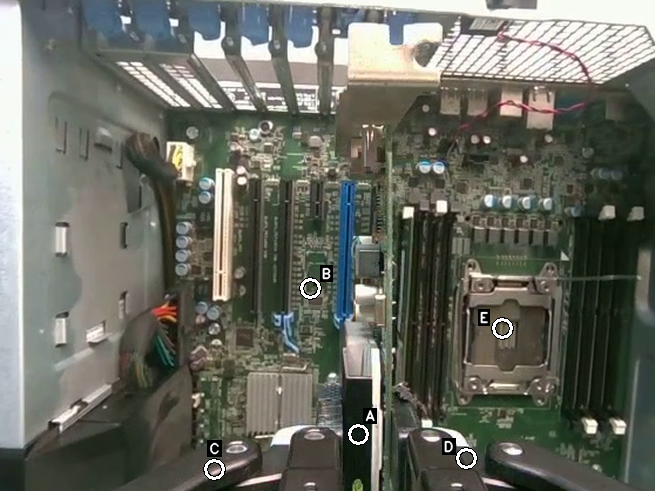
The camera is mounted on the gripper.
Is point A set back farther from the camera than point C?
Yes
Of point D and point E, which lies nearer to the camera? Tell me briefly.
For point D versus point E, closer to the camera is point D.
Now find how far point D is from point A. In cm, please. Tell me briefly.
The vector from point A to point D has a length of 3.0cm.
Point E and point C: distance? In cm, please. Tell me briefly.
Going straight from point E to point C covers 27.0cm.
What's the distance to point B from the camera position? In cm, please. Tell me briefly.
Point B is at a depth of 31.7cm.
